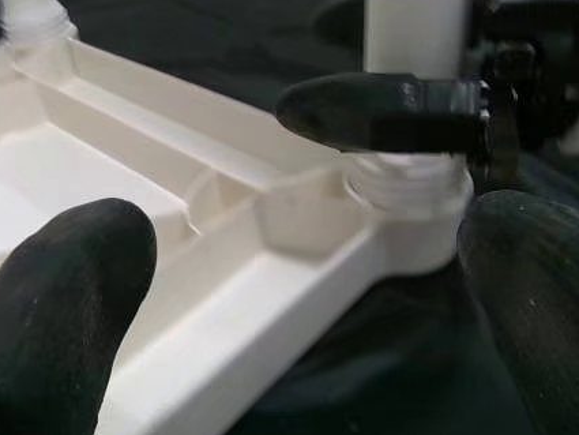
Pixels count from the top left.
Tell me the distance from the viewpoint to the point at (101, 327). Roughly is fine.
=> 0.08 meters
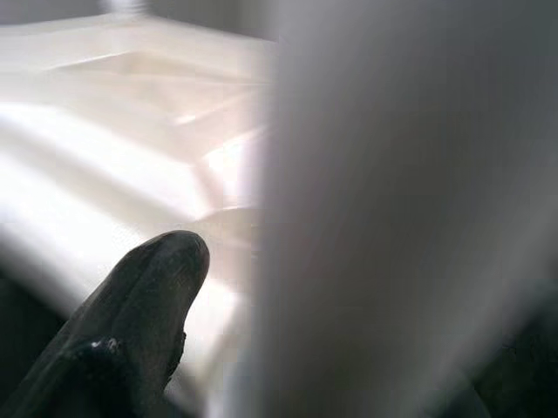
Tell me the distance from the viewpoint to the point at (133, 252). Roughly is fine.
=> 0.09 meters
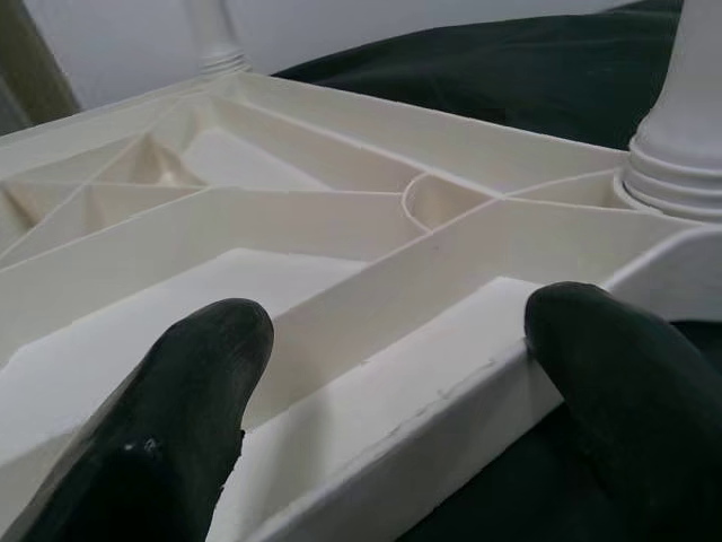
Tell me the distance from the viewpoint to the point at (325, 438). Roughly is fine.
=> 0.12 meters
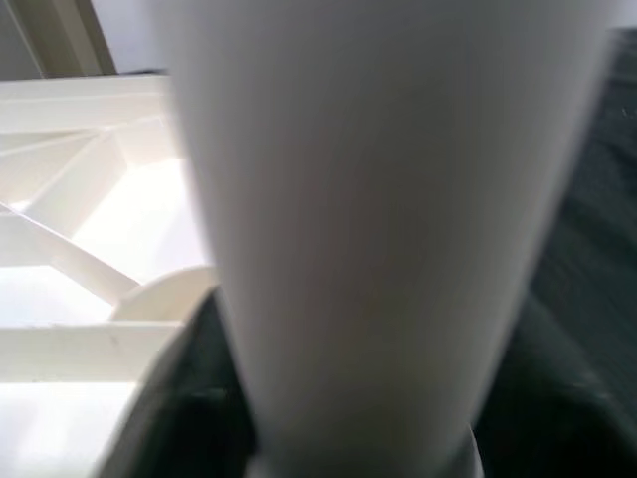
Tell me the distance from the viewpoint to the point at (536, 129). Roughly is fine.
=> 0.05 meters
